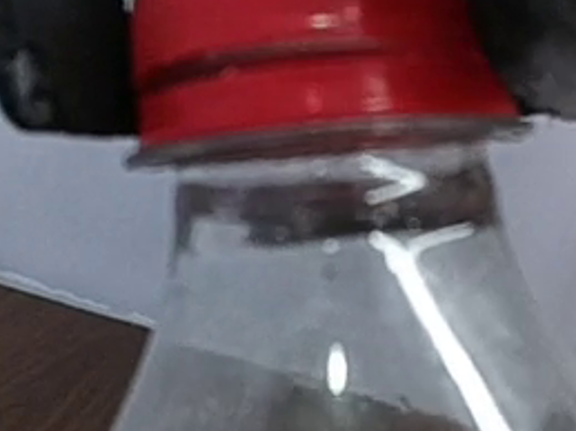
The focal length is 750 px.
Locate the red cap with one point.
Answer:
[310, 7]

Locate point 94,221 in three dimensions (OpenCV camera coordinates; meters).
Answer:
(-0.210, 0.004, 0.798)

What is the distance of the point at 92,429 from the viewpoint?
0.57 m

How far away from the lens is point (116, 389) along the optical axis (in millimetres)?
628

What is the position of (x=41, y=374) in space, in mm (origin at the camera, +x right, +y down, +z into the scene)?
(-222, 136, 633)

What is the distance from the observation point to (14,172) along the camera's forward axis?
818 millimetres

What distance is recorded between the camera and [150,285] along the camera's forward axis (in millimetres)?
793

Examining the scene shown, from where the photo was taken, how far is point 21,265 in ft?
2.78

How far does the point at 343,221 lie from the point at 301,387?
1.1cm

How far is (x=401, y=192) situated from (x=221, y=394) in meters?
0.02

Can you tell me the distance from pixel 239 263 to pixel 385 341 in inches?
0.45

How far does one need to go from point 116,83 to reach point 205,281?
2.1 cm

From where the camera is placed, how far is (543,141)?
65.0 centimetres

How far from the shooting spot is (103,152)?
771 mm

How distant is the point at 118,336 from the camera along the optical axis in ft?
2.35
